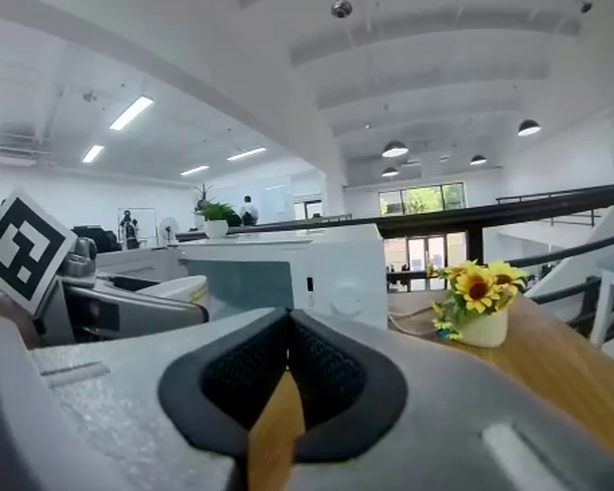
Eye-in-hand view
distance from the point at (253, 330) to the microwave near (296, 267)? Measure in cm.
23.0 centimeters
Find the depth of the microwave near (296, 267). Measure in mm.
317 millimeters
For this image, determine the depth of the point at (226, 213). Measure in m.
0.491 meters
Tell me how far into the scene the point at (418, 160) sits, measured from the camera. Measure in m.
5.525 meters
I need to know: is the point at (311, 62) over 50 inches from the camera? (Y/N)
Y
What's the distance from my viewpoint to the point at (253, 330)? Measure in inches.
3.4 inches
